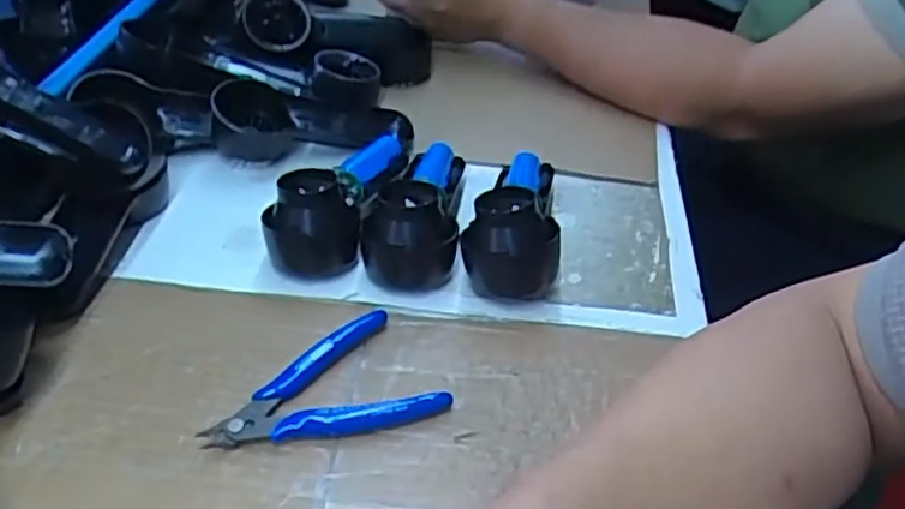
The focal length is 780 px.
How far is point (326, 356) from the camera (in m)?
0.40
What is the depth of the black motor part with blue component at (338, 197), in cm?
53.1
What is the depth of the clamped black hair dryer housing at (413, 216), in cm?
52.2
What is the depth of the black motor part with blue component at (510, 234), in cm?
51.6
